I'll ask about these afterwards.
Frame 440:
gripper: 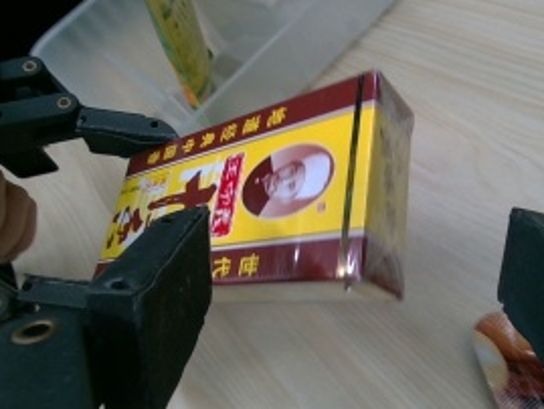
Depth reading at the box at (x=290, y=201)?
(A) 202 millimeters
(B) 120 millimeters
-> B
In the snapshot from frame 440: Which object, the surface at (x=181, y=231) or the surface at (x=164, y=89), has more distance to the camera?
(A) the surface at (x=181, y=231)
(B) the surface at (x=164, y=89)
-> B
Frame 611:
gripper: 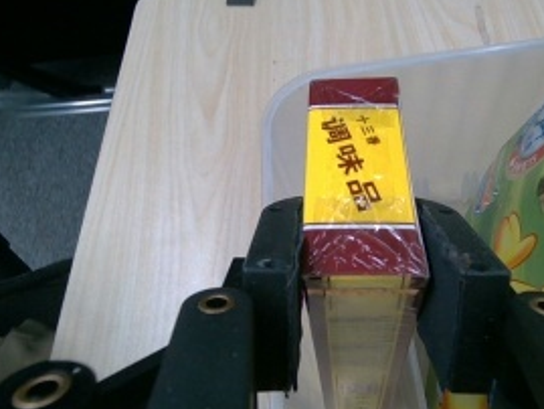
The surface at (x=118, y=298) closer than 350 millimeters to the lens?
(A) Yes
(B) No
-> A
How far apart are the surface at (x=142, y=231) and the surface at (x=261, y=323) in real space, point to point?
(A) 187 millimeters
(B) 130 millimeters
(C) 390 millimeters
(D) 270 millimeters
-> A
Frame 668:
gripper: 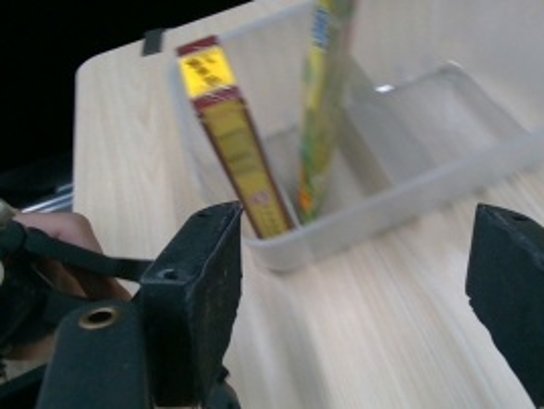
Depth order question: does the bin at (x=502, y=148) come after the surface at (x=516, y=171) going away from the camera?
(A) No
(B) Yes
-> A
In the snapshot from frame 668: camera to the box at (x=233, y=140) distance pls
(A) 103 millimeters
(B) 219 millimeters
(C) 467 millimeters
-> B
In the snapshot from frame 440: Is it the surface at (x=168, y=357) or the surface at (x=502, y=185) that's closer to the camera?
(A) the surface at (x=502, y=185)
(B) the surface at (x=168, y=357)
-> B
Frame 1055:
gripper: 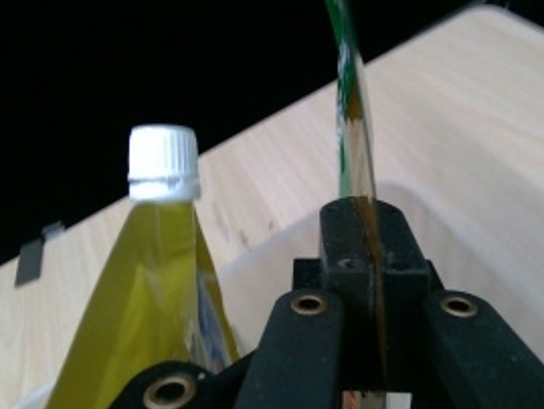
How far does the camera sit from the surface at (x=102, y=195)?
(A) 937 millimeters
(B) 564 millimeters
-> A
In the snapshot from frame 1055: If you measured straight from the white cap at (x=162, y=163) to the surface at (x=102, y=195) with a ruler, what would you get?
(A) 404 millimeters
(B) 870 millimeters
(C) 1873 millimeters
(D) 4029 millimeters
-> B
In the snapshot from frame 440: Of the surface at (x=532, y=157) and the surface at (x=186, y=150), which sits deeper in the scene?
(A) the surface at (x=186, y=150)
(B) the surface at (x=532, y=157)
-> B
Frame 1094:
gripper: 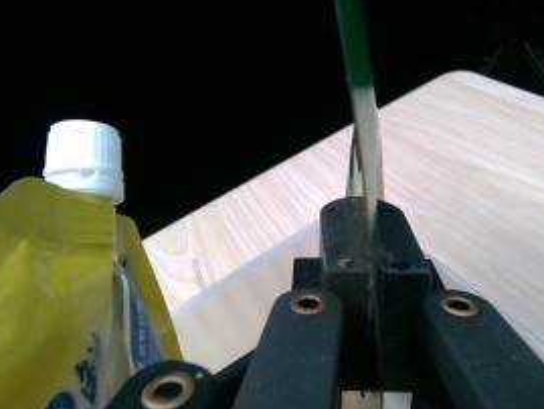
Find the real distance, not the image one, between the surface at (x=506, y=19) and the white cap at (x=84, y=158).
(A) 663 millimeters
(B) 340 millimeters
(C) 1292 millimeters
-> C
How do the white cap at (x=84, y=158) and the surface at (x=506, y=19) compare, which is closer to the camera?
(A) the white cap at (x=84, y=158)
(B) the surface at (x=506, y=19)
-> A
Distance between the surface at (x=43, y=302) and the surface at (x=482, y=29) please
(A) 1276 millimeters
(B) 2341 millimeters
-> A
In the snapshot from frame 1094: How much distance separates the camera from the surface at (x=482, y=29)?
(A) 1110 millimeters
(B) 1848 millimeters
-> A
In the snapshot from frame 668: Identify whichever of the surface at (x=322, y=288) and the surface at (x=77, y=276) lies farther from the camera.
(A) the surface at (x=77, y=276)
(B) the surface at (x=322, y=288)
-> B
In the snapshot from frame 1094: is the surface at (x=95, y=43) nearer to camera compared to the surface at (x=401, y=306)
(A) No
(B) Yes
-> A
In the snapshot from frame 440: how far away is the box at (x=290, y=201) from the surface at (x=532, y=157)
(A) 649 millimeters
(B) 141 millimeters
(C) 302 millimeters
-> B
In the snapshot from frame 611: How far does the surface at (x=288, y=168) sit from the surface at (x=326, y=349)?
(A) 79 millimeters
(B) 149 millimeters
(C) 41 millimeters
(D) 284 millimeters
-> A
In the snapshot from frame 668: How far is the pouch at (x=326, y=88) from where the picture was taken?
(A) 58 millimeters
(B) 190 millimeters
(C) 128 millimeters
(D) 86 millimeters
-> B
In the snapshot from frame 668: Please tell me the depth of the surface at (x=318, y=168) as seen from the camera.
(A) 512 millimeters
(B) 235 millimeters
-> B
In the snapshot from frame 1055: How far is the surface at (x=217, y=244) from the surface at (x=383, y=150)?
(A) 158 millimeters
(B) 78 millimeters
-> A
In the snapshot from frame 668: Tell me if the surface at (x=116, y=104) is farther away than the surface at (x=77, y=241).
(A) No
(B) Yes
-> B
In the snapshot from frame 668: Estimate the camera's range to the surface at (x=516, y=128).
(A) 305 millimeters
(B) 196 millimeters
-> A
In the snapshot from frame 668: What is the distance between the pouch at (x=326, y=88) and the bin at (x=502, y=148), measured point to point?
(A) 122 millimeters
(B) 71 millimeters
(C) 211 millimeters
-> A
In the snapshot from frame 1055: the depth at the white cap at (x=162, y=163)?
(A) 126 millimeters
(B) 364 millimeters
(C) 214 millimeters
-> A
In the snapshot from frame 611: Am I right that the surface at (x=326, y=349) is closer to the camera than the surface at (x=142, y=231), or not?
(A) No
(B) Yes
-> B
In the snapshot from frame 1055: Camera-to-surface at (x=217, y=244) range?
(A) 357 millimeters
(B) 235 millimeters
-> A
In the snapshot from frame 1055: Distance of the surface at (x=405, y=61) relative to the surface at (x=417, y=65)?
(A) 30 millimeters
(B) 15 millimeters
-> B
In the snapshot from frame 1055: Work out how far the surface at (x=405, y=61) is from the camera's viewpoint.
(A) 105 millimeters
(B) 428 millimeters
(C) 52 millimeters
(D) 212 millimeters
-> B
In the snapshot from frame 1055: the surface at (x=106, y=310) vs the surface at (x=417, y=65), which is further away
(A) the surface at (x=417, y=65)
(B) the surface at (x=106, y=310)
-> A
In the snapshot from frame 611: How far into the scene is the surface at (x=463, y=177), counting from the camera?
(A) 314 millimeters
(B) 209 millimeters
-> B
